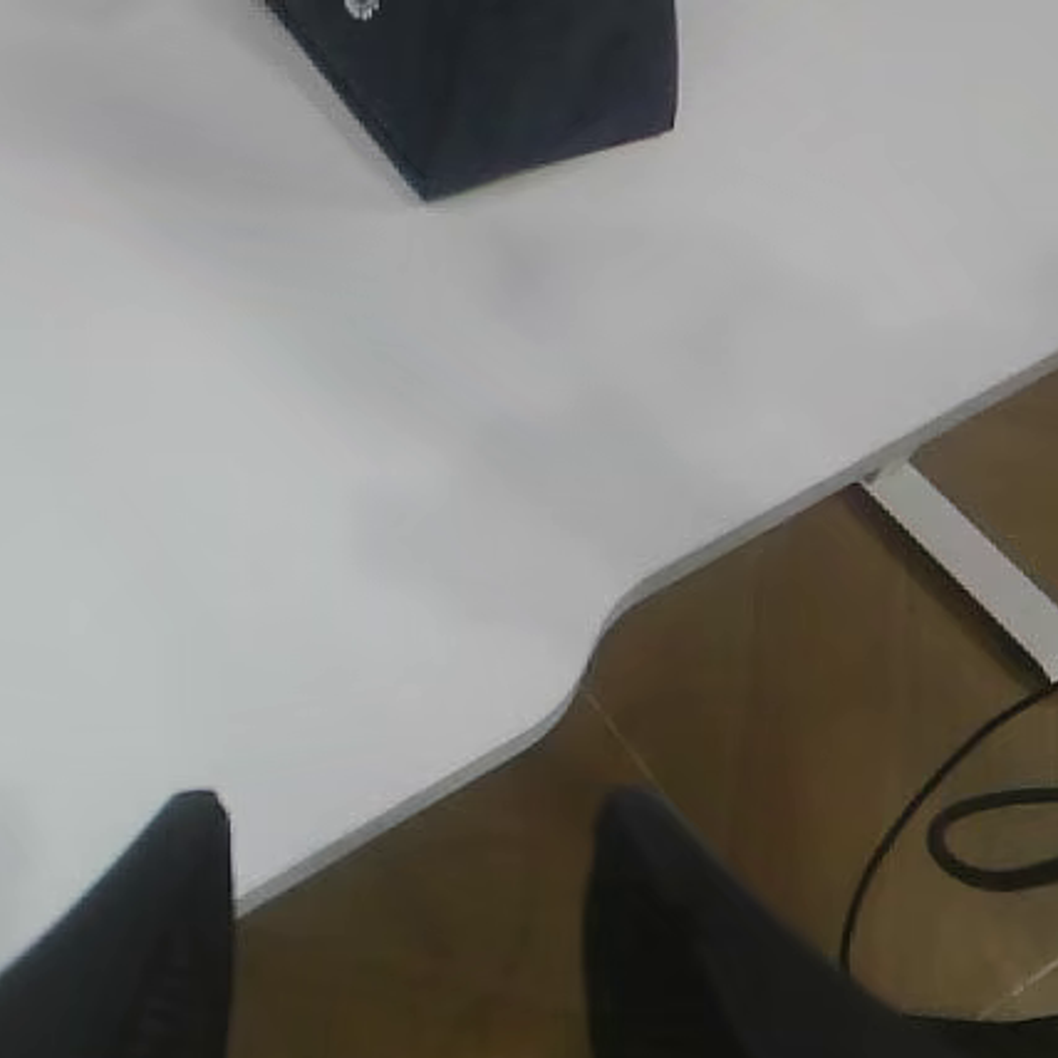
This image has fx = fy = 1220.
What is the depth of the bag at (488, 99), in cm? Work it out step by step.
Actual size ~ 14.0 cm
Edge pixels: (345, 99), (675, 99)
Size in the image = 675 - 345 = 330 px
Depth = focal length * actual size / size in the image = 1220 * 14.0 / 330 = 51.8 cm
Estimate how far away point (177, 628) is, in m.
0.400
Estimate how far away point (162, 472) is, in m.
0.436
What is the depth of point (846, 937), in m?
1.078
